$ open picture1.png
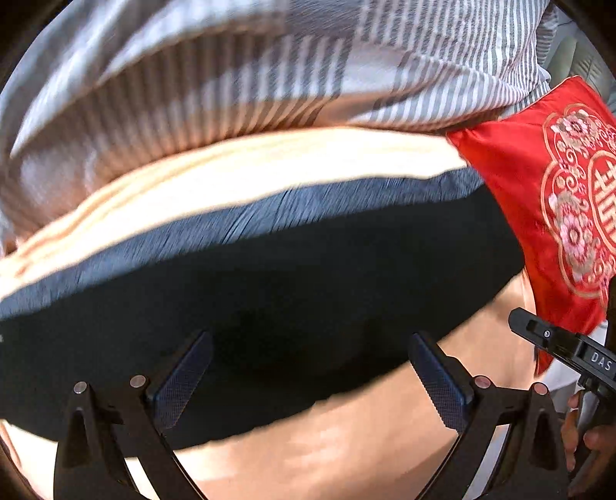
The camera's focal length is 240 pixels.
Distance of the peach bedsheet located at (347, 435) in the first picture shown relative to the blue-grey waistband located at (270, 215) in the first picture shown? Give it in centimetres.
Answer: 19.2 centimetres
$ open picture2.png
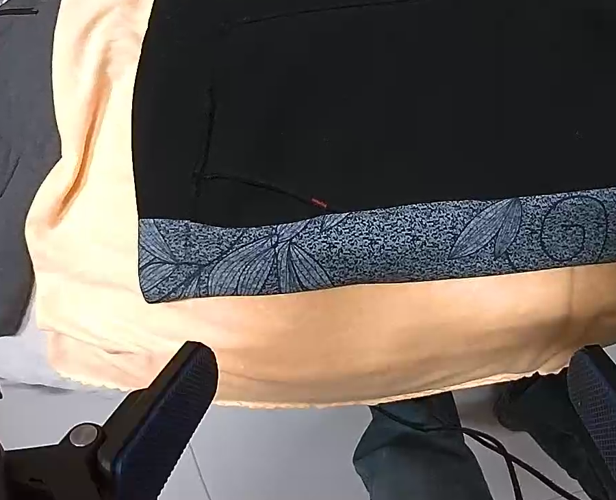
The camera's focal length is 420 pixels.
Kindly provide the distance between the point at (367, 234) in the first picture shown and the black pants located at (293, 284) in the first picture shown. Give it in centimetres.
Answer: 7.6 centimetres
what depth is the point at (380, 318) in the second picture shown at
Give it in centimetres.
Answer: 28.4 centimetres
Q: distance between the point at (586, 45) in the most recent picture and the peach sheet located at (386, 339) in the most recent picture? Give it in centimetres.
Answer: 25.5 centimetres
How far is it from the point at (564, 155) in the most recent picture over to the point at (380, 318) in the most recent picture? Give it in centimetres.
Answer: 16.4 centimetres
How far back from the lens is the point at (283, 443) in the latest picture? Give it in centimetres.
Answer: 85.6 centimetres
